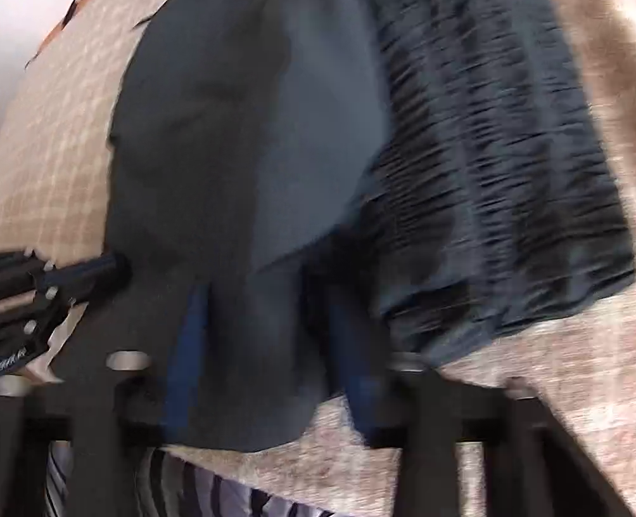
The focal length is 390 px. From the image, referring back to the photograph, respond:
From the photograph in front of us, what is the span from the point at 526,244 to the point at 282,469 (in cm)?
13.7

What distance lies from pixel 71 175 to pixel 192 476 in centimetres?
28.6

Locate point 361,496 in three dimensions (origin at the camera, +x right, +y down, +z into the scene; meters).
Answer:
(0.022, 0.102, 0.144)

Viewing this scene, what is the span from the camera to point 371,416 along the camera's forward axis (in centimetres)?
7.1

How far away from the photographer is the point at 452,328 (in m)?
0.109

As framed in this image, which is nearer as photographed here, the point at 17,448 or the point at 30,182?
the point at 17,448

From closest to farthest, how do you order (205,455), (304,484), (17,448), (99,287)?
1. (17,448)
2. (304,484)
3. (205,455)
4. (99,287)

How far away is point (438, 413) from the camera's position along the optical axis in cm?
6.9

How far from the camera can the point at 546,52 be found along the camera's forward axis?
0.363 feet

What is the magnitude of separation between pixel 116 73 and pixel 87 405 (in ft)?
1.189

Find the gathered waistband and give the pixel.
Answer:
[481, 143]

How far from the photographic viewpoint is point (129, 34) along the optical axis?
32.8cm

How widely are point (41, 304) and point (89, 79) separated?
0.947ft

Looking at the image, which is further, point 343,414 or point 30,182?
point 30,182

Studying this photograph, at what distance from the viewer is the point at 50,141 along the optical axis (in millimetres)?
364

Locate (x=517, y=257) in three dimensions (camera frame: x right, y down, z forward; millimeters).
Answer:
(59, 2, 107)

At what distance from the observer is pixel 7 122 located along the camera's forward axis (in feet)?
1.833

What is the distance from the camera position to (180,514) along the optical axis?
0.620 ft
